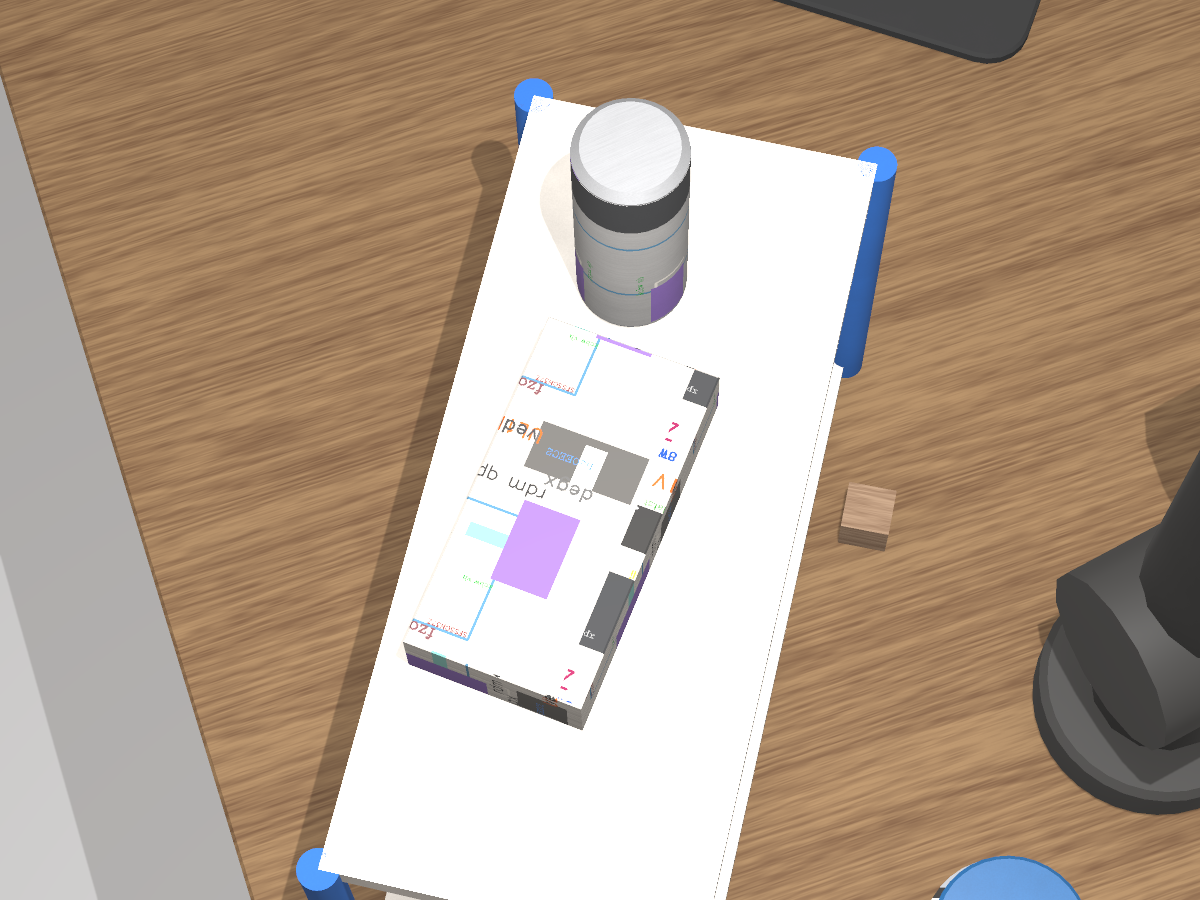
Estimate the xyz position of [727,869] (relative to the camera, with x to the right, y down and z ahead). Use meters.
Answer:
(0.067, 0.220, 1.450)

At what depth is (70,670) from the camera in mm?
2431

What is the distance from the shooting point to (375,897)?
1.461 metres

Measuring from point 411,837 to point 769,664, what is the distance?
32.0cm

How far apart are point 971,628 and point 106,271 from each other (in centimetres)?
53.6

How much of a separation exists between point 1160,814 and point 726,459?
34.9 cm

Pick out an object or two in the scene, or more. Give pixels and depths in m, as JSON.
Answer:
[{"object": "can", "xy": [631, 210], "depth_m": 1.206}, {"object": "block", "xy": [867, 516], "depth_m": 1.510}]

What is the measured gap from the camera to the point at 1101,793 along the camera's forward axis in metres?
1.461

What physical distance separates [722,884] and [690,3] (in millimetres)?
542

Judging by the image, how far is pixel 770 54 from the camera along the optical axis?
1.651 meters

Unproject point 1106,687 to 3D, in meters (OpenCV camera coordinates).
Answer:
(0.251, 0.118, 1.374)

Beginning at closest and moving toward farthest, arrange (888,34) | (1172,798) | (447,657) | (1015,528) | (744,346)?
(447,657) → (744,346) → (1172,798) → (1015,528) → (888,34)

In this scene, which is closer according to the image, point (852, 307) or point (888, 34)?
point (852, 307)

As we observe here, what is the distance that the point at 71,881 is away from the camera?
235.9 cm

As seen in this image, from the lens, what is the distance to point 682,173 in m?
1.206

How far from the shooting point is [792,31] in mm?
1657

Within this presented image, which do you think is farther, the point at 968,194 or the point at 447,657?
the point at 968,194

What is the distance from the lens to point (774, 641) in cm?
149.7
